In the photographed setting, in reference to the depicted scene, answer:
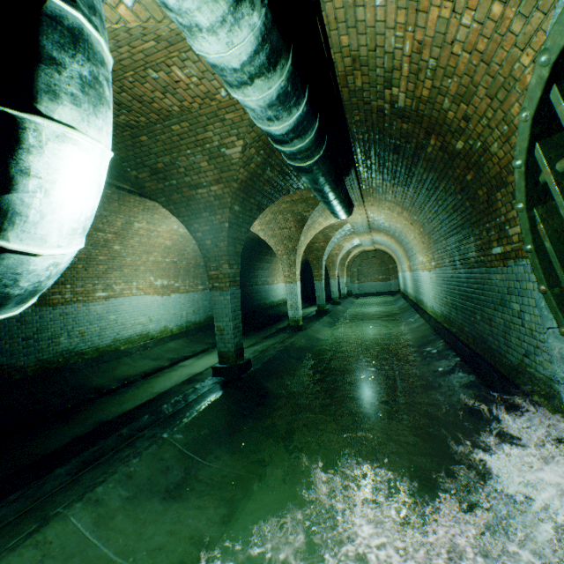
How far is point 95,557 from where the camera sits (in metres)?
2.30

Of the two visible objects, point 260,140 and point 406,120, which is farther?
point 260,140

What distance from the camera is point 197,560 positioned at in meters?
2.31

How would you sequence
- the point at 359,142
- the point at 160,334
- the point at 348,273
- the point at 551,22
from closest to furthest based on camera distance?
the point at 551,22 → the point at 359,142 → the point at 160,334 → the point at 348,273

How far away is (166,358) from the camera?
9578 mm

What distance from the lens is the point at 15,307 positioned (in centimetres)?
150

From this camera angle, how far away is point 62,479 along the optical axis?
298 centimetres

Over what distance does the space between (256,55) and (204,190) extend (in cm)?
358

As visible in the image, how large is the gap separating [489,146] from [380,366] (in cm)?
546

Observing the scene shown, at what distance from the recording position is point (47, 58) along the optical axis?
3.59ft

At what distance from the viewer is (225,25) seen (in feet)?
5.51

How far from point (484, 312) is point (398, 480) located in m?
3.05

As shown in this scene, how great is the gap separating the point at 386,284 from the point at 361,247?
668cm

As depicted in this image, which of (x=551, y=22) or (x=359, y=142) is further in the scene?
(x=359, y=142)

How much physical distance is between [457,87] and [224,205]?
3890mm

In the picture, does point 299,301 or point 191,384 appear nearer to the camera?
point 191,384

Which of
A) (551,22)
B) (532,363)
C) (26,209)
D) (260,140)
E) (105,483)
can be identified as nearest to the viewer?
(26,209)

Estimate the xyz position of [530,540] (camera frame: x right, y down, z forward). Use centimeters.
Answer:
(186, 194, 212)

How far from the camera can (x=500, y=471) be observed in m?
2.81

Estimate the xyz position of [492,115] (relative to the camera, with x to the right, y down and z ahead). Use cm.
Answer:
(210, -166, 281)

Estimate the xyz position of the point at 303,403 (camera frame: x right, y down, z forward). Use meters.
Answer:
(0.40, 2.26, 5.26)

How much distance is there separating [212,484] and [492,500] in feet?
9.08

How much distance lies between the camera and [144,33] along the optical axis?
8.50ft
